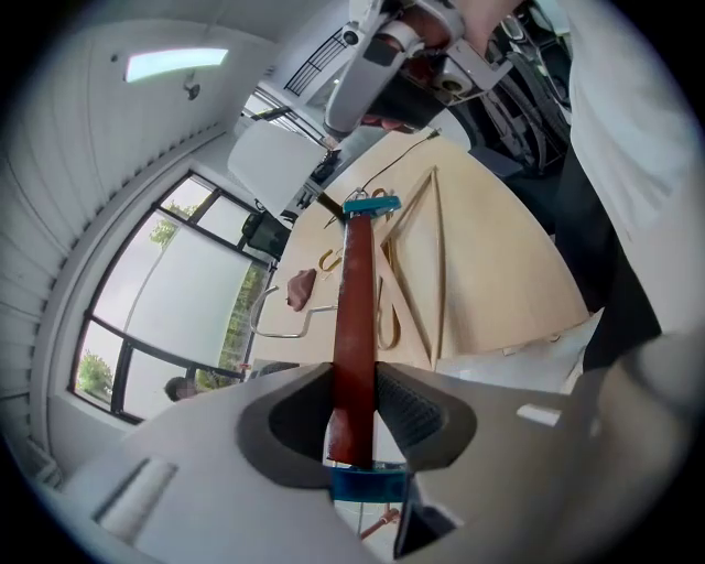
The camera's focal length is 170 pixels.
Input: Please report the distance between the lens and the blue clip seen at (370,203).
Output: 15.6 cm
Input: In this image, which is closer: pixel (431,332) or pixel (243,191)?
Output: pixel (431,332)
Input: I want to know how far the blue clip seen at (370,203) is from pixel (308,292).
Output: 38.6 cm
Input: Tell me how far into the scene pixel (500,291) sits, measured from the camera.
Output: 16.2 cm
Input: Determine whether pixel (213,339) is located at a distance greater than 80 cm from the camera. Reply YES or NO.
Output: YES
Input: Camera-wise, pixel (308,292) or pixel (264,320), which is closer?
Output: pixel (308,292)
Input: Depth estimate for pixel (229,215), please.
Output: 228.2 cm
